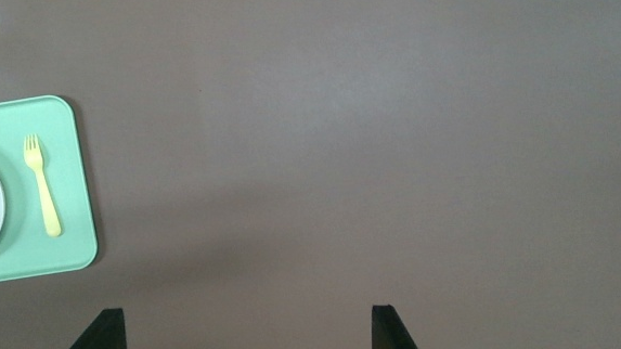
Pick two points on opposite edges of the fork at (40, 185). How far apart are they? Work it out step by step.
Real span ~ 15.7 cm
Opposite edges: (28, 136), (53, 237)
Apparent span = sqrt((53 - 28)**2 + (237 - 136)**2) = 104 px
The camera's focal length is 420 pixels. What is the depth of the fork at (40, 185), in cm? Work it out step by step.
Distance = focal length * real span / apparent span = 420 * 15.7 / 104 = 63.4 cm
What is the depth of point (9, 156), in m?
0.627
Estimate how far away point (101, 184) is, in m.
0.633
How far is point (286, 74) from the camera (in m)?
0.621
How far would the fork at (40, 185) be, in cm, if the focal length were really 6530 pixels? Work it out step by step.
Distance = focal length * real span / apparent span = 6530 * 15.7 / 104 = 985.8 cm
